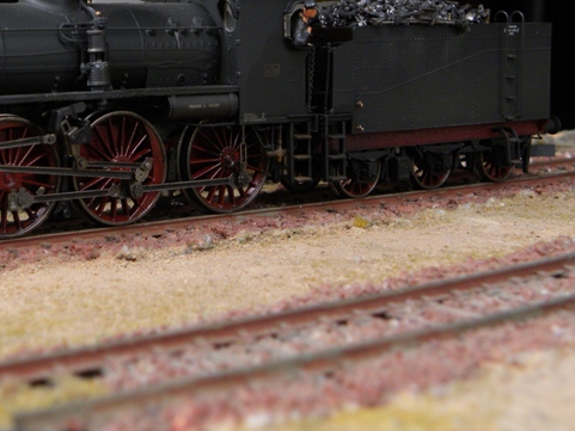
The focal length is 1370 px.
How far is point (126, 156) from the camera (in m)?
0.252
